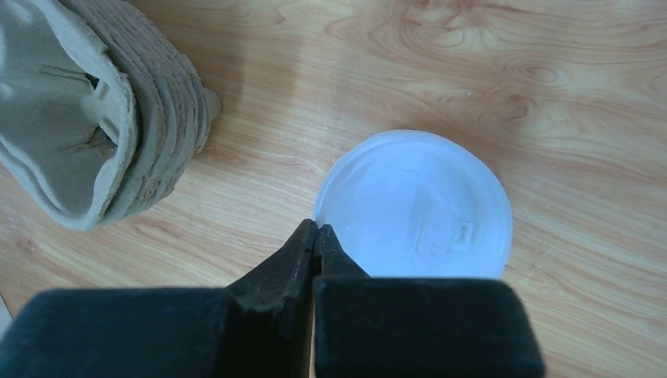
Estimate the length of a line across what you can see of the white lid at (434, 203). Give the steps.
True span ≈ 9.2 cm
Edges: (315, 203), (509, 204)
Apparent span = √((509 − 315)² + (204 − 203)²) = 194 px
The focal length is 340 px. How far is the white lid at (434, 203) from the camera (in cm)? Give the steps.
Depth = focal length × true span ÷ apparent span = 340 × 9.2 ÷ 194 = 16.1 cm
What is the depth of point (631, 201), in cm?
15.6
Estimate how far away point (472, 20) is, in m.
0.158
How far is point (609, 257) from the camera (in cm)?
16.5
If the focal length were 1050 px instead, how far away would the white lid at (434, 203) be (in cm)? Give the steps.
Depth = focal length × true span ÷ apparent span = 1050 × 9.2 ÷ 194 = 49.8 cm
